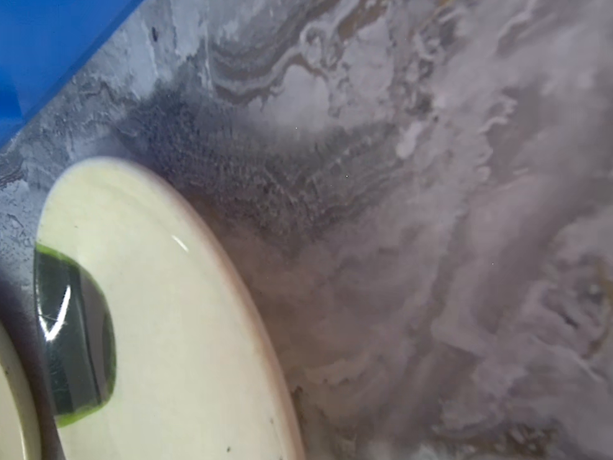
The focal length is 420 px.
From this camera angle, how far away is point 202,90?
122 mm

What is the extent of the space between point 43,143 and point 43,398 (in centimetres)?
12.5

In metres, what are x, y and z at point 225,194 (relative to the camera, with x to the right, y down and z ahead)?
(-0.024, -0.009, 0.123)

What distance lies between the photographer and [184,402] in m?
0.137

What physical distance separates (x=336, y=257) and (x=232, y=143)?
4.3cm

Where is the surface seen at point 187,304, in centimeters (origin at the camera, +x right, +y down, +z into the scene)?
(-3.7, 2.2, 12.8)

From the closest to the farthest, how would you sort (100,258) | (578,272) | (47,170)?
1. (578,272)
2. (100,258)
3. (47,170)

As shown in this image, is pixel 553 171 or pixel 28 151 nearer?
pixel 553 171

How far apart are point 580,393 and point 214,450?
0.105 meters

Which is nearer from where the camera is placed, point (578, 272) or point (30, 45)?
point (578, 272)

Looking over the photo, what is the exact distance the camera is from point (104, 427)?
0.167 metres

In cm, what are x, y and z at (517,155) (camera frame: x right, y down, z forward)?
(4.1, -1.3, 8.3)

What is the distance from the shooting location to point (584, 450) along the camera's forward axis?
8.2 centimetres

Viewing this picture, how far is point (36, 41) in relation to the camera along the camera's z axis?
0.404 feet

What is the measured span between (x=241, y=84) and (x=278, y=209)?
3.2 centimetres

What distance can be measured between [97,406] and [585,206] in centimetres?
17.9

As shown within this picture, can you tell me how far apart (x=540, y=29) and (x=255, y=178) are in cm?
7.0

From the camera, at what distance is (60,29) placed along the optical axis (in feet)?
0.403

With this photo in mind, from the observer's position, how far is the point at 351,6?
3.80 inches

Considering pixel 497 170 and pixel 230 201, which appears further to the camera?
pixel 230 201

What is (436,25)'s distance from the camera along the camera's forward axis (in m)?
0.088

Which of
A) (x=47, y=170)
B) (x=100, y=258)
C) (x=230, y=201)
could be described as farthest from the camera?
(x=47, y=170)

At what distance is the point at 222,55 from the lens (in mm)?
117
